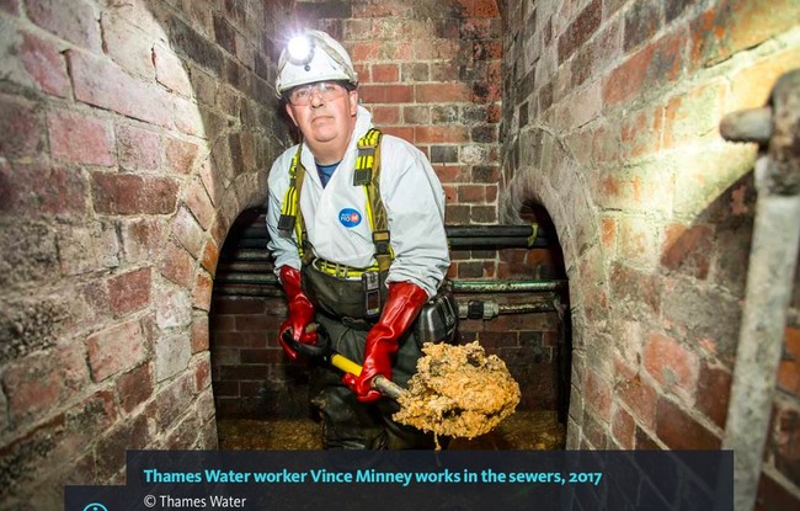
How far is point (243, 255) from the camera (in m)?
2.734
